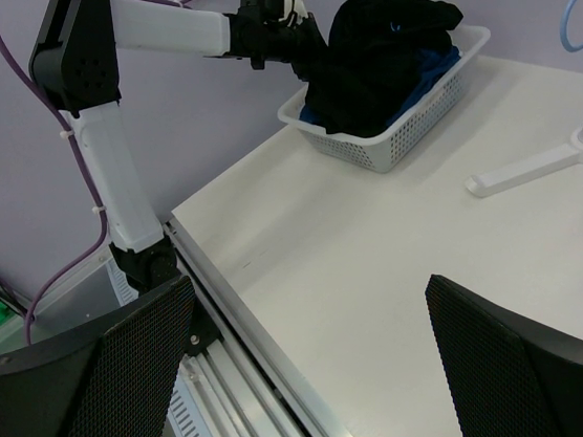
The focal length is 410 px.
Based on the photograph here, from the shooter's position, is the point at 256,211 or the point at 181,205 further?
the point at 181,205

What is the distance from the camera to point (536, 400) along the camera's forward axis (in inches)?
2.90

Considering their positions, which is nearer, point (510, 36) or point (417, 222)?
point (417, 222)

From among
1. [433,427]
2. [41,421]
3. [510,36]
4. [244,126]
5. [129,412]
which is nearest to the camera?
[41,421]

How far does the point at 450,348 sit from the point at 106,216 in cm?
52.9

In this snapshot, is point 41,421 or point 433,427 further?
point 433,427

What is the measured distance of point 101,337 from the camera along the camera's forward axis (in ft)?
0.295

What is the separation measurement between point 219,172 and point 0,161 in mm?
408

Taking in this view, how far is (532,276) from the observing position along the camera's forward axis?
487mm

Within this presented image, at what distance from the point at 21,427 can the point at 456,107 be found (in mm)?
821

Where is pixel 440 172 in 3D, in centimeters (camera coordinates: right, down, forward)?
(24.6, -7.6, 66.5)

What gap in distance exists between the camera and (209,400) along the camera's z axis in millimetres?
541

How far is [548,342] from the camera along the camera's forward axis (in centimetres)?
8.1

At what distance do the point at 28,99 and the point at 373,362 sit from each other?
68.4cm

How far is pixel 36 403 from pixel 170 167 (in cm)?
86.1

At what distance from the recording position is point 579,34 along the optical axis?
2.181ft

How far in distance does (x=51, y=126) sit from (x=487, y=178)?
0.727m

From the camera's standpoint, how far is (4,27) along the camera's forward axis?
2.112ft

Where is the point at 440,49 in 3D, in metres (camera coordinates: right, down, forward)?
(0.244, -0.275, 0.663)

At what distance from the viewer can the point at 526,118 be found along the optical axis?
0.674 m

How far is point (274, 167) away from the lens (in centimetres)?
85.3

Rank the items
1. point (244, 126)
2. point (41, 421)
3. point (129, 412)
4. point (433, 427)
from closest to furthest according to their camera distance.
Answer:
point (41, 421)
point (129, 412)
point (433, 427)
point (244, 126)

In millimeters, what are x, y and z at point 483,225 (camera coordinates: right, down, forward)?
(271, 10, 564)
